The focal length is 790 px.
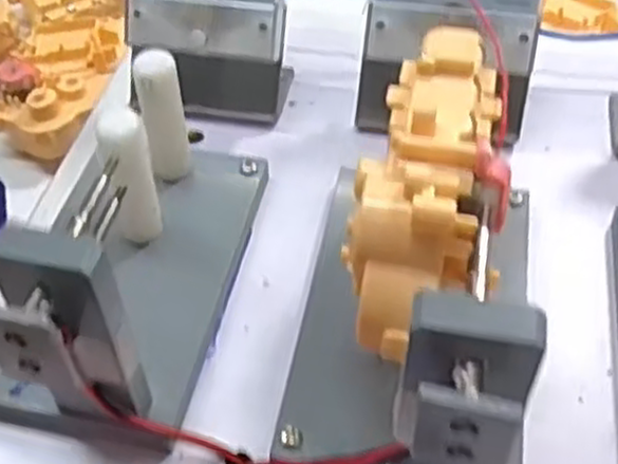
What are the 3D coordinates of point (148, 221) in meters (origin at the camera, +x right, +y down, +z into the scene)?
(-0.055, -0.004, 0.270)

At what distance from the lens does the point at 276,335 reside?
264 millimetres

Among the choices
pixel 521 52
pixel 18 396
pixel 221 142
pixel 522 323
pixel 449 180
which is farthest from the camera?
pixel 221 142

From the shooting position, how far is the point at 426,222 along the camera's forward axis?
0.620 ft

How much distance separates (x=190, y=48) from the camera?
0.31 m

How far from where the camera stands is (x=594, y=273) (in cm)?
27.8

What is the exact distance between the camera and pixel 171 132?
0.919 feet

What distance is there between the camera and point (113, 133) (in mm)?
240

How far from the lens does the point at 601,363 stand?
0.26 metres

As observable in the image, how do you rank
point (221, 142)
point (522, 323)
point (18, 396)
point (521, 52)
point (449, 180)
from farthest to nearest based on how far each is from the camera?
point (221, 142)
point (521, 52)
point (18, 396)
point (449, 180)
point (522, 323)

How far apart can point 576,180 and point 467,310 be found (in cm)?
16.2

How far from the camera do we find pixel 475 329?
0.17 metres

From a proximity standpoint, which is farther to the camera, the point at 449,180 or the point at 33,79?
the point at 33,79

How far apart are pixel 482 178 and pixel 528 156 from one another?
12.6 centimetres

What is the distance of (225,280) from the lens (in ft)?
0.91

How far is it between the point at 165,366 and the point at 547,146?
0.18m

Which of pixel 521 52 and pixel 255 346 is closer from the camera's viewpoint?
pixel 255 346

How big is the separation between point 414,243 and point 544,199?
0.13 m

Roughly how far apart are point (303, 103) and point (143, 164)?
105 millimetres

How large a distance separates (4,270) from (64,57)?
27.3cm

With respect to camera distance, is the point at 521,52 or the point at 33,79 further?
the point at 33,79

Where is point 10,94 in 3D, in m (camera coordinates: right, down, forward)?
(-0.157, -0.072, 0.405)

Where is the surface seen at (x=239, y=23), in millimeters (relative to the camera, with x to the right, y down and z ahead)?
(-28, -83, 310)
